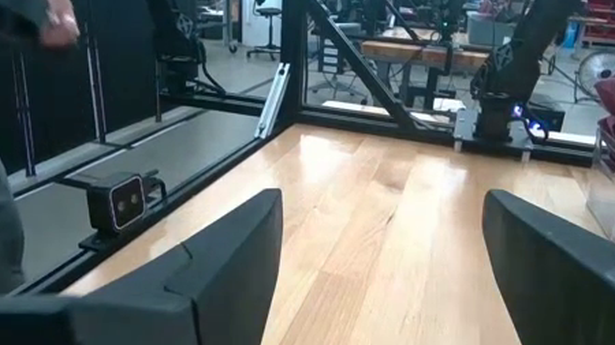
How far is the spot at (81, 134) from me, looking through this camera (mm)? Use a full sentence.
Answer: The z-distance from the camera to the spot at (81, 134) is 2623 mm.
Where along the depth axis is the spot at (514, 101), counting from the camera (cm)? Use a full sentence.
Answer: The spot at (514, 101) appears at a camera distance of 68.8 cm.
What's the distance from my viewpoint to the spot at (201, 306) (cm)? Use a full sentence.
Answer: Relative to the camera, the spot at (201, 306) sits at a depth of 6.5 cm.
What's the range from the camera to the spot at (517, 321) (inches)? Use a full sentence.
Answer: In camera coordinates, the spot at (517, 321) has a depth of 3.5 in.
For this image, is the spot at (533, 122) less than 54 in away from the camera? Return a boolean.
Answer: True
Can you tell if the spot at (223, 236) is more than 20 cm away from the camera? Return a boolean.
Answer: False
